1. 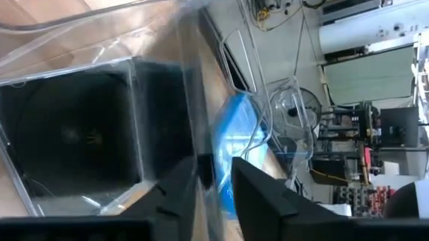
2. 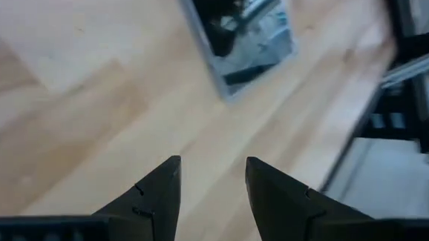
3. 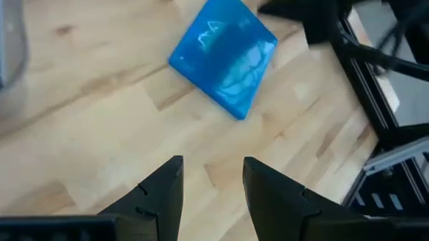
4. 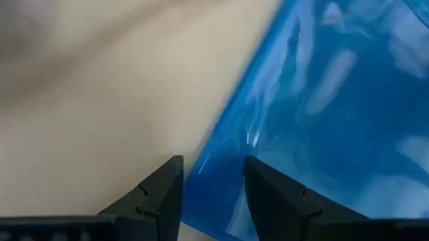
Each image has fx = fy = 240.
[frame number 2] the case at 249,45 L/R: right
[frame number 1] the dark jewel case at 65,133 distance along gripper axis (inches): 3.5
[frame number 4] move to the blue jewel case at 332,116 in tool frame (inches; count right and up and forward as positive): [2.7, 0.6, 1.2]
